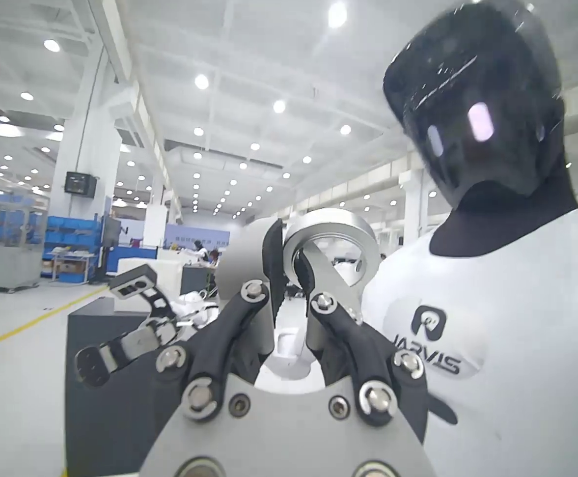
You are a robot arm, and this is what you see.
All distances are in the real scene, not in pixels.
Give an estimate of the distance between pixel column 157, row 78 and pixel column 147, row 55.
Approx. 0.55 meters
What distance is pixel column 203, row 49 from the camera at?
Approx. 4.68 meters
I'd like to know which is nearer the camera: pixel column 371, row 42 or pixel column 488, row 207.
Pixel column 488, row 207
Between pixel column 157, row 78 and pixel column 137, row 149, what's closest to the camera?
Pixel column 157, row 78
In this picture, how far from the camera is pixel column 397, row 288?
Approx. 0.27 meters
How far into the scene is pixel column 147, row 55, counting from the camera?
Approx. 4.88 meters
